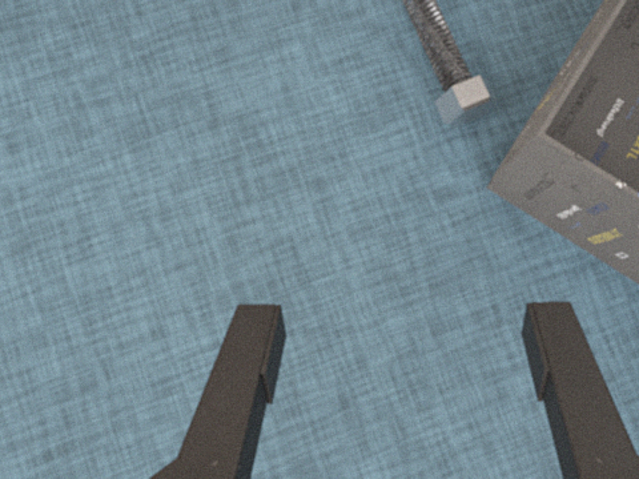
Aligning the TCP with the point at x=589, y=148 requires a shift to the right.
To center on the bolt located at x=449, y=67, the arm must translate right.
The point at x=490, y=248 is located 16.1 centimeters from the end effector's fingertips.
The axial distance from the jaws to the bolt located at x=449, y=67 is 17.7 centimeters.
